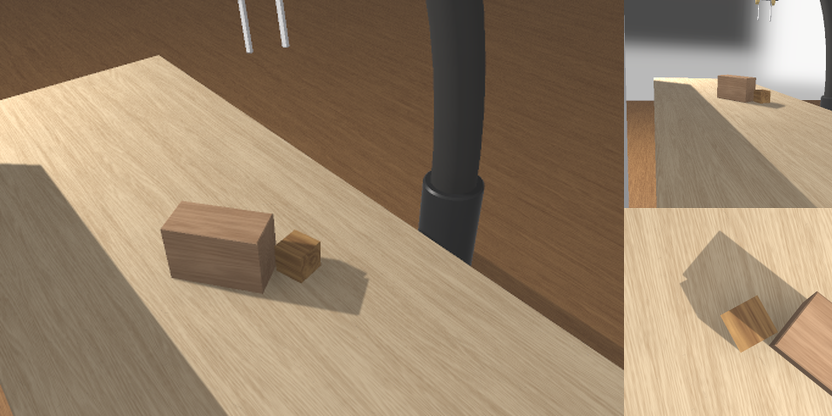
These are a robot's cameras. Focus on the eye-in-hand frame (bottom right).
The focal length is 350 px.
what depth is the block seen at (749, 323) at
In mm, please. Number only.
338

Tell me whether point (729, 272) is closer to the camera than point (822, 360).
no

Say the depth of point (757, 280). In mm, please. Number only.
384

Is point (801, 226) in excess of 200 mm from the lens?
yes

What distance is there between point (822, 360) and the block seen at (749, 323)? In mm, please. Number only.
81

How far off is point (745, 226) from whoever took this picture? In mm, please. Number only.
391

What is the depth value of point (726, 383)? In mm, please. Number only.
374

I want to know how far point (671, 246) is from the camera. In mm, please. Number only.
393

